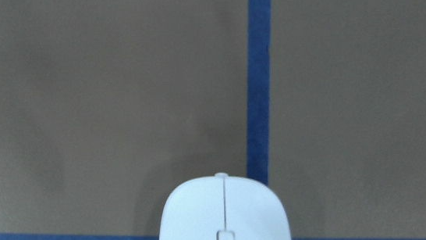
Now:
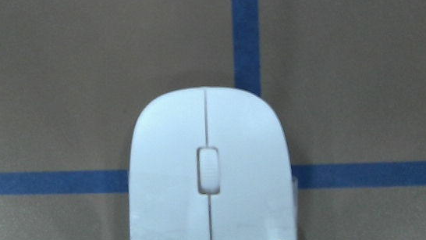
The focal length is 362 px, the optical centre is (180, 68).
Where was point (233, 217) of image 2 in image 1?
out of view
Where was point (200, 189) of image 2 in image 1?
out of view
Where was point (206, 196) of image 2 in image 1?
out of view
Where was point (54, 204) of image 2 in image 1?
out of view
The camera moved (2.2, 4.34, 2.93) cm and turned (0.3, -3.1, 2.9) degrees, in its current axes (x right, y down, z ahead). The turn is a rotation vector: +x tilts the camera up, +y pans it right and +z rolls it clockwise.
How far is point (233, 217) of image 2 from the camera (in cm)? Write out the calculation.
In image 1: out of view, so can't triangulate
Estimated depth ≈ 13.6 cm
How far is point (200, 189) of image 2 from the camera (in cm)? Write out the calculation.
In image 1: out of view, so can't triangulate
Estimated depth ≈ 13.7 cm
